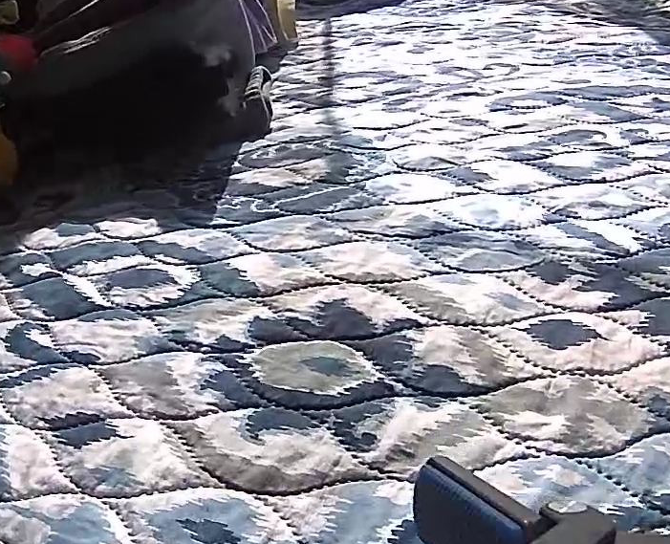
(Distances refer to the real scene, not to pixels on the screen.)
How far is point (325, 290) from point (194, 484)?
13.4 cm

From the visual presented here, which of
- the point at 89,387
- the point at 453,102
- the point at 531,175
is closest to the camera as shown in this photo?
the point at 89,387

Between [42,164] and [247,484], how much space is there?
0.42 meters

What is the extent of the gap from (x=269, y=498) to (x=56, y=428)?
0.11m

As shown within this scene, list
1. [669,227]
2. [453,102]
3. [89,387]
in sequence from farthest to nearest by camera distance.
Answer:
[453,102] > [669,227] > [89,387]

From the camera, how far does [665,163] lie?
0.44 metres

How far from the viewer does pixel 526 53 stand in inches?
27.43

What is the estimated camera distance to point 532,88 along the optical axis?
580mm

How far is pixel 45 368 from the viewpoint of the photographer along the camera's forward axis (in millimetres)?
338

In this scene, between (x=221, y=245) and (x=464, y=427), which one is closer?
(x=464, y=427)

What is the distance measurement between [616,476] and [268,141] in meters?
0.41

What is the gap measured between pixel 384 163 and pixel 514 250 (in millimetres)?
144

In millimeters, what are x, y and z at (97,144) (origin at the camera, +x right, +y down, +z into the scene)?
(-200, -110, 579)

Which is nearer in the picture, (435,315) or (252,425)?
(252,425)

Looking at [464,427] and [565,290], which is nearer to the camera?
[464,427]

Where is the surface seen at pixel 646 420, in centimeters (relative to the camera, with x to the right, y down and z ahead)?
(12.8, 5.7, 26.5)

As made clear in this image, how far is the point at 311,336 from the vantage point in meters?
0.34

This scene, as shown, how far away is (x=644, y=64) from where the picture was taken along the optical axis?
620mm

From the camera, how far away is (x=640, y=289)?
335 mm

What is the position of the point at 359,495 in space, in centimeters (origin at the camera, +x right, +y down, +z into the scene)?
(1.1, 8.2, 25.5)

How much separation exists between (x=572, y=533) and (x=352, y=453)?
194 millimetres

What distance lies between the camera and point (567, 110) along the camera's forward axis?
1.741ft

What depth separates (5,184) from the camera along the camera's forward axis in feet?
1.75
